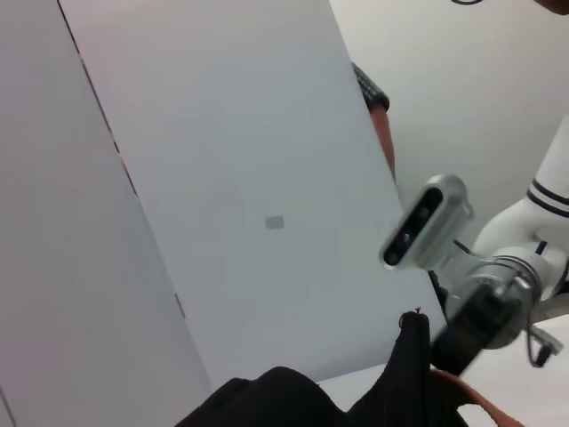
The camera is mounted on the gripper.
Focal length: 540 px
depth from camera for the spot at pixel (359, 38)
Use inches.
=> 72.1 inches
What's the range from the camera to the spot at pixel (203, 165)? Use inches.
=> 35.1 inches
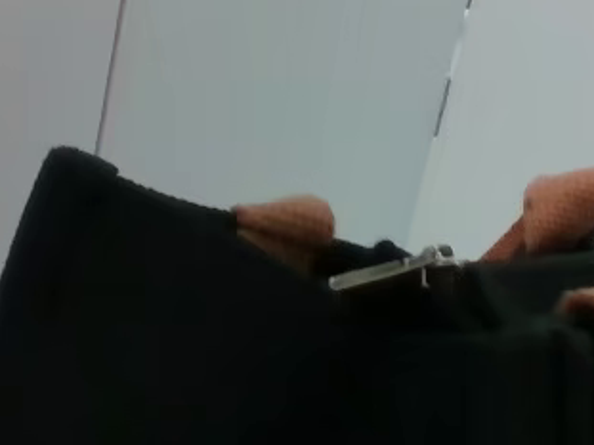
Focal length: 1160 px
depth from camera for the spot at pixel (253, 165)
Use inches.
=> 27.5 inches
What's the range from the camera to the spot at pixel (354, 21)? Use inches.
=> 29.8 inches
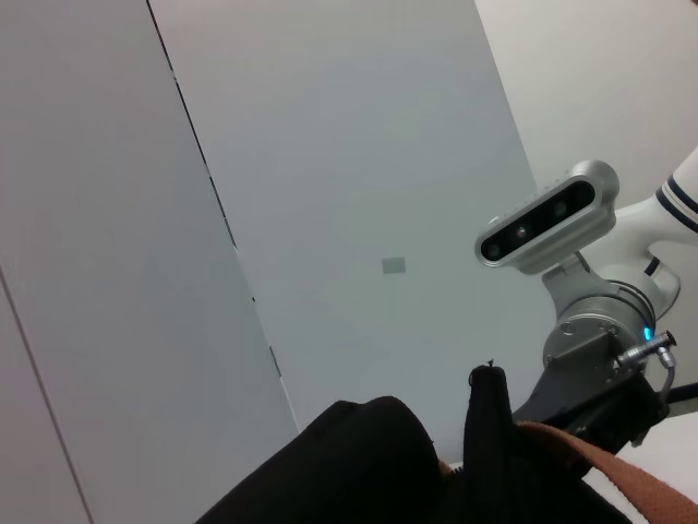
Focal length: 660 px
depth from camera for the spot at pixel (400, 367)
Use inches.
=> 35.3 inches
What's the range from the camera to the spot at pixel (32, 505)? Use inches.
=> 19.7 inches
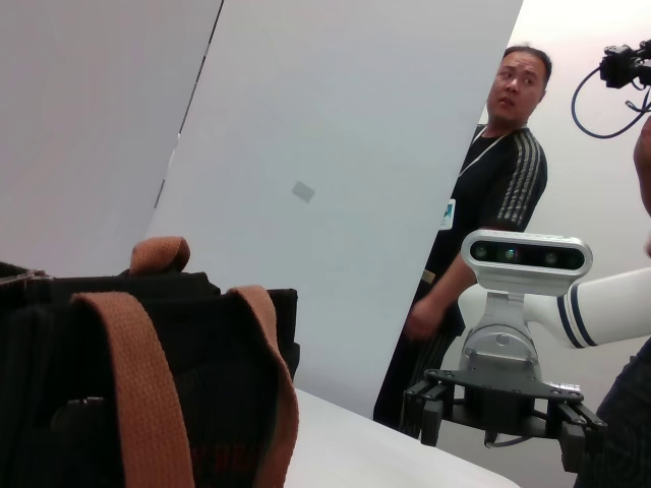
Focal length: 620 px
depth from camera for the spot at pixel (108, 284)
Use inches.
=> 9.6 inches
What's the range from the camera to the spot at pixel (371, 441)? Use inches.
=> 29.4 inches
